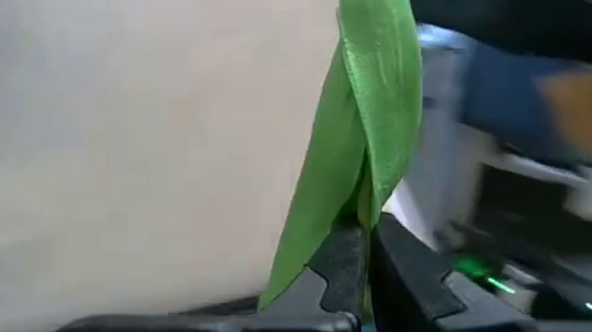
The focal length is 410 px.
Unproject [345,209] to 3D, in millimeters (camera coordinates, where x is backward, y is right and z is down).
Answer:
(-102, 12, 11)

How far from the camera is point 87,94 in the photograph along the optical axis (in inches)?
6.20

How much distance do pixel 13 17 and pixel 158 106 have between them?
5.7 centimetres

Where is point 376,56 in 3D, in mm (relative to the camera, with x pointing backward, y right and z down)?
(-96, 19, -26)

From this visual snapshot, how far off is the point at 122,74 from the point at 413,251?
134 mm

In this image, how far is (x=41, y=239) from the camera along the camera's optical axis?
0.162 metres

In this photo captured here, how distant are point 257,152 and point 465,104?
88.5 centimetres

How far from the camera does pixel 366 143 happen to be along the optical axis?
0.097 metres

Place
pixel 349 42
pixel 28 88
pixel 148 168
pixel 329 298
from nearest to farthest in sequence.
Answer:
pixel 329 298 → pixel 349 42 → pixel 28 88 → pixel 148 168

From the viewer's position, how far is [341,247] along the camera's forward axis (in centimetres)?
8.1

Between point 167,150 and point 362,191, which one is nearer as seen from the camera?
point 362,191

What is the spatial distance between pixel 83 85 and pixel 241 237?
0.354 feet

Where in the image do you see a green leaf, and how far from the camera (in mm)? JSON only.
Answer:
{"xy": [362, 131], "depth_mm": 97}

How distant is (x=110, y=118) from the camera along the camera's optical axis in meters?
0.165

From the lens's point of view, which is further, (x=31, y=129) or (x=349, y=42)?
(x=31, y=129)

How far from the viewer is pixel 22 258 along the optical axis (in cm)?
16.0

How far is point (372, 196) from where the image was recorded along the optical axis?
0.322 feet

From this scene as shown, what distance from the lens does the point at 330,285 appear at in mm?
66
